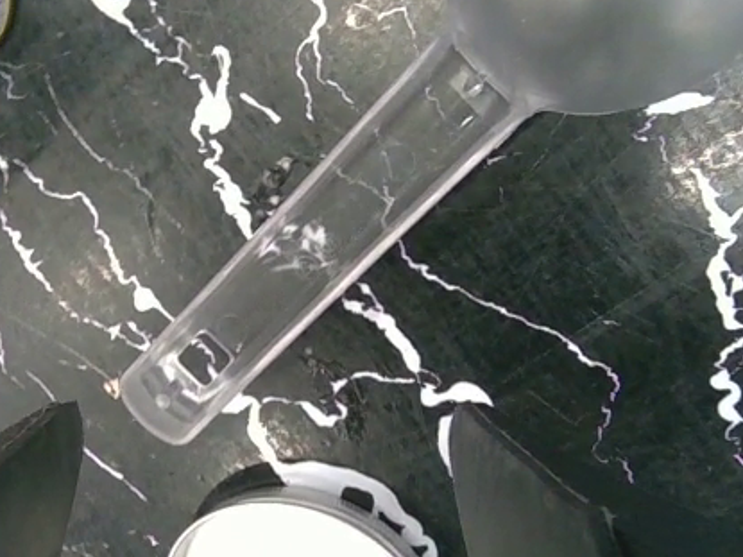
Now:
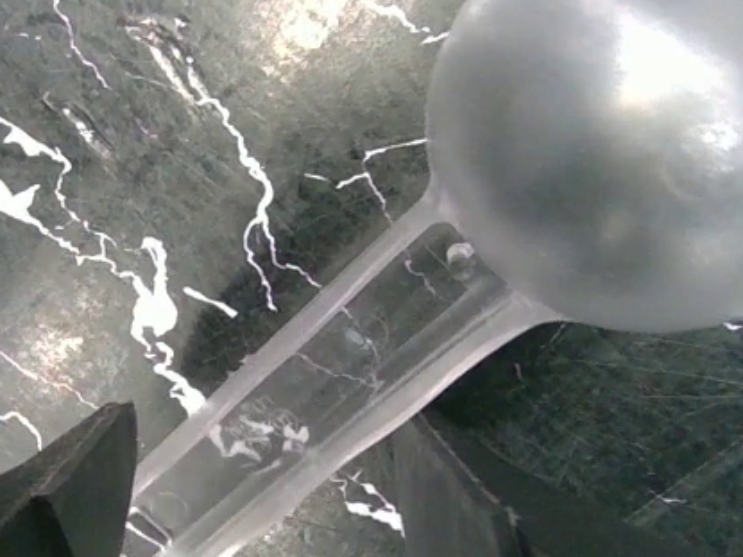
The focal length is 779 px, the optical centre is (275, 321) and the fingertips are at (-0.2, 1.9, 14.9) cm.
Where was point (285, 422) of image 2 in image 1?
[308, 223]
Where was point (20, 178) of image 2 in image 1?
out of view
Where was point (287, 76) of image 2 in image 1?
out of view
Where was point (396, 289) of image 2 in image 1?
[415, 111]
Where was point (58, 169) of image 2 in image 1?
out of view
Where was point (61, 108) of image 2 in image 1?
out of view
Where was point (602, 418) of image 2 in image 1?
[563, 242]
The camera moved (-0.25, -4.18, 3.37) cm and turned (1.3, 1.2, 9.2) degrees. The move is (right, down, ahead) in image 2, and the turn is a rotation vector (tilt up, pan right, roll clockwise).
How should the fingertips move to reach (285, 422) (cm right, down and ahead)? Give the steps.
Same point in image 1: (308, 223)
Lens distortion: small
Without the rotation = (308, 223) rotated by (-1.3, -1.2, -9.2) degrees = (277, 238)
Shift in y = 238 - 422 = -184 px
Pixels from centre = 238 - 321 = -83 px
Depth = (focal length × move down - pixels from centre × move ahead) / shift = (779 × (-4.18) - (-83) × 3.37) / (-184) = (-3256.22 - (-279.71)) / (-184) = -2976.51 / (-184) = 16.2 cm
Right of the camera = (x - centre x) × depth / focal length = (285 - 275) × 16.2 / 779 = 0.2 cm
Down from the camera = (y - centre y) × depth / focal length = (422 - 321) × 16.2 / 779 = 2.1 cm
From the fingertips = (right, down, depth) - fingertips = (0.2, 2.1, 16.2) - (-0.2, 1.9, 14.9) = (0.4, 0.2, 1.3) cm
Would the fingertips close on that exact spot? maybe
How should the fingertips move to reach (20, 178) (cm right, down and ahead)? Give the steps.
Same point in image 1: out of view, so can't triangulate
Estimated depth ≈ 15.4 cm
Right of the camera = (x - centre x) × depth / focal length = (20 - 275) × 15.4 / 779 = -5.0 cm
Down from the camera = (y - centre y) × depth / focal length = (178 - 321) × 15.4 / 779 = -2.8 cm
From the fingertips = (right, down, depth) - fingertips = (-5.0, -2.8, 15.4) - (-0.2, 1.9, 14.9) = (-4.8, -4.7, 0.5) cm
Would the fingertips close on that exact spot? no
